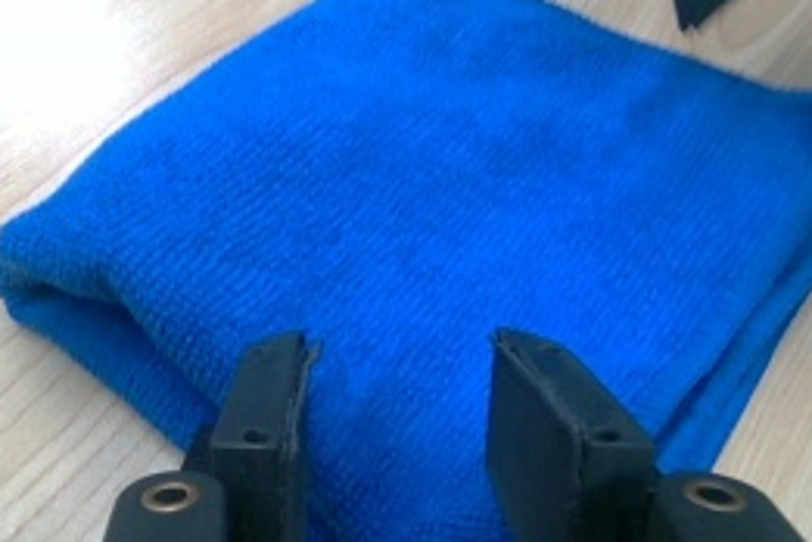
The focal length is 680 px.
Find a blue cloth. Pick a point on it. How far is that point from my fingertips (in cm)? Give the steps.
Where the fingertips would meet: at (392, 387), depth: about 11.2 cm
Blue cloth: at (446, 169), depth: about 14.8 cm
Ahead = object depth - fingertip depth = 14.8 - 11.2 = 3.6 cm
Right of the fingertips: about 1.5 cm
Down from the fingertips: about -4.6 cm
Straight-line distance = sqrt(ahead^2 + right^2 + down^2) = sqrt(3.6^2 + 1.5^2 + (-4.6)^2) = 6.0 cm
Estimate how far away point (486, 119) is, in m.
0.164
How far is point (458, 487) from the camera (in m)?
0.102
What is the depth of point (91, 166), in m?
0.125
